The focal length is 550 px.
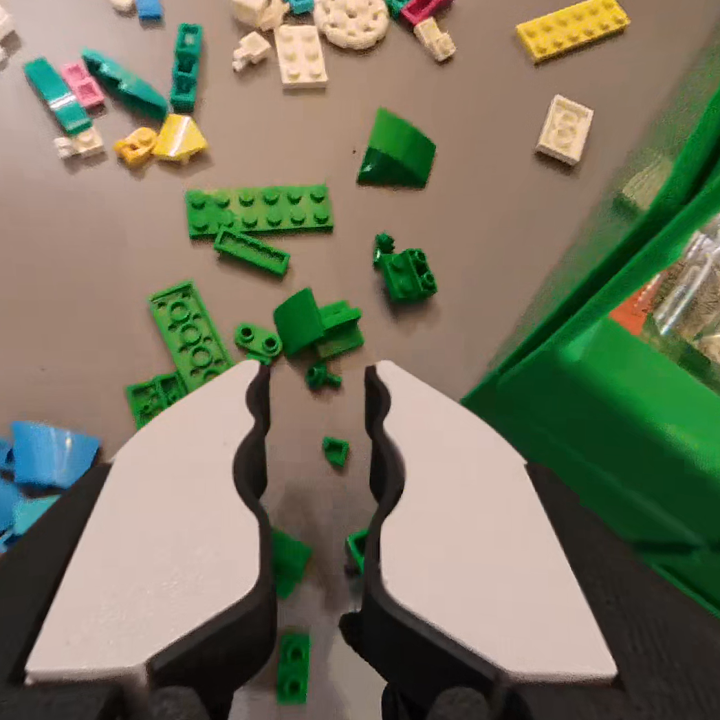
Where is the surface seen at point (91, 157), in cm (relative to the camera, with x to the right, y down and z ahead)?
(-8.9, -6.6, 18.3)

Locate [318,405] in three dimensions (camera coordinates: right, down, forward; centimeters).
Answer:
(-1.4, 1.5, 17.4)

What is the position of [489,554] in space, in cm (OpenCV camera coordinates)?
(1.8, 2.8, 7.7)

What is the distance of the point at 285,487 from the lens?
164 mm

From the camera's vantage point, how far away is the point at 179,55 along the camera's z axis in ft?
0.638

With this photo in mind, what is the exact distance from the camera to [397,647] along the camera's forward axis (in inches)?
2.74

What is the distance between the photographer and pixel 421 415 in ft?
0.352

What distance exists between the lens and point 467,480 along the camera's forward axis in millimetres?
91

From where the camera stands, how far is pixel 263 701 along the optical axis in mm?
145

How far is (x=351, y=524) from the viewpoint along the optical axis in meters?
0.165

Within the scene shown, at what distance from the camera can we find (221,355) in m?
0.169

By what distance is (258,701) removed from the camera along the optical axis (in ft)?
0.474
